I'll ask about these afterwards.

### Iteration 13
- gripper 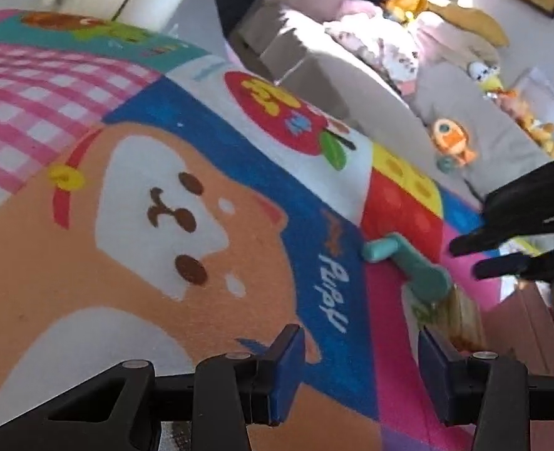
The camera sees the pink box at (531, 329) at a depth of 0.315 meters.

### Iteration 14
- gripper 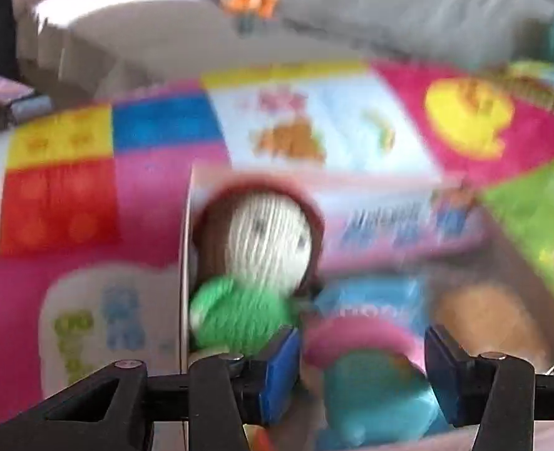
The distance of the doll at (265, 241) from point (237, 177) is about 0.045 meters.
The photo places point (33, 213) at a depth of 0.322 meters.

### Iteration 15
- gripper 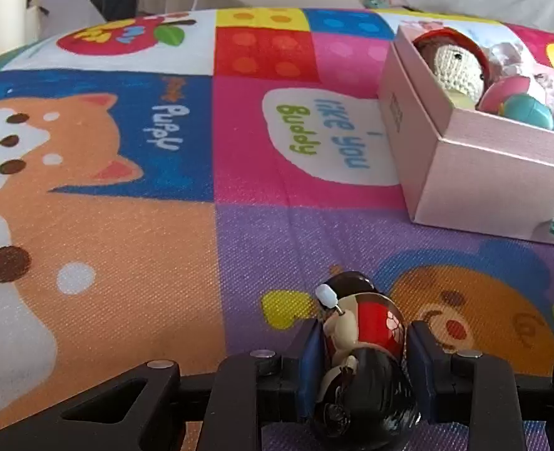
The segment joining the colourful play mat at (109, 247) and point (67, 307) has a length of 0.038 meters.
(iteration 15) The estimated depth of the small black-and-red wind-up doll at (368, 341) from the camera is 0.131 meters.
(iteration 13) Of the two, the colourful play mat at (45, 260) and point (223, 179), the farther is point (223, 179).
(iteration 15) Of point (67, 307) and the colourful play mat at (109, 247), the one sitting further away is the colourful play mat at (109, 247).
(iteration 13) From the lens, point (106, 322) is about 0.154 meters away.
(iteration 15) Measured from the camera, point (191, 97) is 0.334 meters away.
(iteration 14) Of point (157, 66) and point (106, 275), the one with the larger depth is point (157, 66).
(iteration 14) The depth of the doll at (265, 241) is 0.244 meters.
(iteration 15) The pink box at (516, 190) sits 0.219 meters from the camera.
